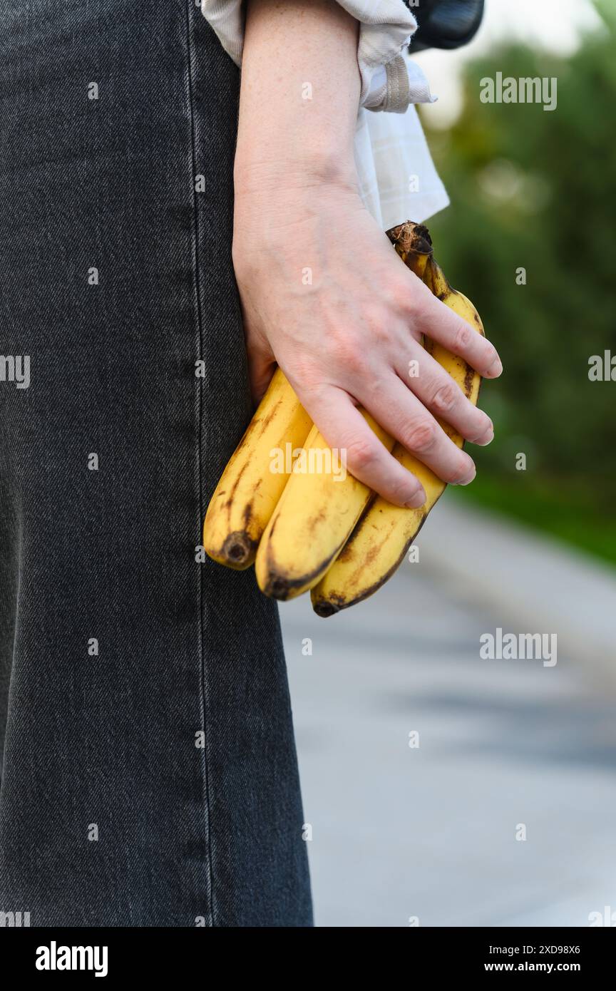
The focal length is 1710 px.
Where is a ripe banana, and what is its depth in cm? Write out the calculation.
Pixel: (324, 493)
Edge pixels: (279, 597), (422, 226)
Apparent span = sqrt((422 - 279)^2 + (597 - 226)^2) = 398 px
True span: about 18.7 cm
Depth = focal length * true span / apparent span = 1710 * 18.7 / 398 = 80.3 cm
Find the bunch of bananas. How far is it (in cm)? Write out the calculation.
Pixel: (319, 500)
Edge pixels: (265, 592), (443, 277)
Apparent span = sqrt((443 - 265)^2 + (592 - 277)^2) = 362 px
True span: about 17.4 cm
Depth = focal length * true span / apparent span = 1710 * 17.4 / 362 = 82.2 cm
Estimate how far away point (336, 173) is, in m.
0.814
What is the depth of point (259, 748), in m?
0.871
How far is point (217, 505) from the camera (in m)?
0.824
